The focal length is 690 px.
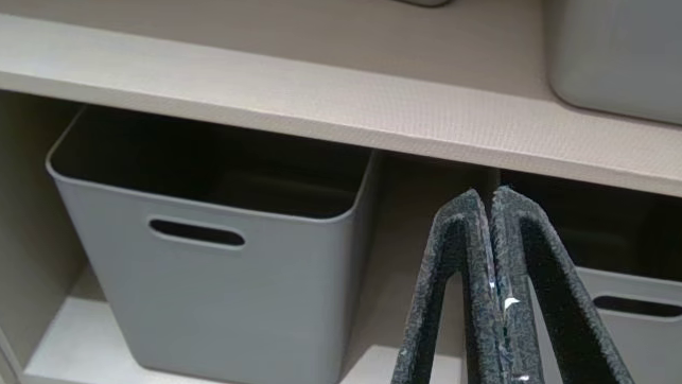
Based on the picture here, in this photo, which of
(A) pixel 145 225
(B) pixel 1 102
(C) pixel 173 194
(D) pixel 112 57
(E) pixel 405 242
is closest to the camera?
(D) pixel 112 57

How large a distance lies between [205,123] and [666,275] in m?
0.542

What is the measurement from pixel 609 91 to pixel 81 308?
613 millimetres

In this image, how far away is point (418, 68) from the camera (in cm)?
48.9

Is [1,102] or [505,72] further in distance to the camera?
[1,102]

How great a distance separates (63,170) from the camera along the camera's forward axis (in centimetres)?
56.7

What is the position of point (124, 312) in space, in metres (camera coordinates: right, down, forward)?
(-0.198, 0.113, 0.665)

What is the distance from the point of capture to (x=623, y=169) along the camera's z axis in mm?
421

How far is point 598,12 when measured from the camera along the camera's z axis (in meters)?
0.405

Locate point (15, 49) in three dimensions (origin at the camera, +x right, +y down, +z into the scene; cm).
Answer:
(-21.0, -9.3, 48.7)

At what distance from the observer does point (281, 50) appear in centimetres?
49.9

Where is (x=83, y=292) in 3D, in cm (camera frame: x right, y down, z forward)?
(-28.5, 11.4, 80.9)

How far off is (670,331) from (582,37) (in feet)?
0.856

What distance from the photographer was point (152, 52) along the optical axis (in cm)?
49.0

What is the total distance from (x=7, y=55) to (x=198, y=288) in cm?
23.2

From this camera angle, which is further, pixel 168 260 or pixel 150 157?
pixel 150 157

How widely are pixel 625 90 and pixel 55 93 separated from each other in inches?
14.51

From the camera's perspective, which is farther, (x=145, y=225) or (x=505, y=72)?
(x=145, y=225)

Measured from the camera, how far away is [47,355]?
0.752 m

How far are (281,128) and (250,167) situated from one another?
41.0 cm

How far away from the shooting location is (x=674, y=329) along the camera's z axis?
520 mm

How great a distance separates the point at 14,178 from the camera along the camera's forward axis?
671mm

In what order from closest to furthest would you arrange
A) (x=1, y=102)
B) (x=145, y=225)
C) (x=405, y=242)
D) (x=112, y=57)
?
1. (x=112, y=57)
2. (x=145, y=225)
3. (x=1, y=102)
4. (x=405, y=242)
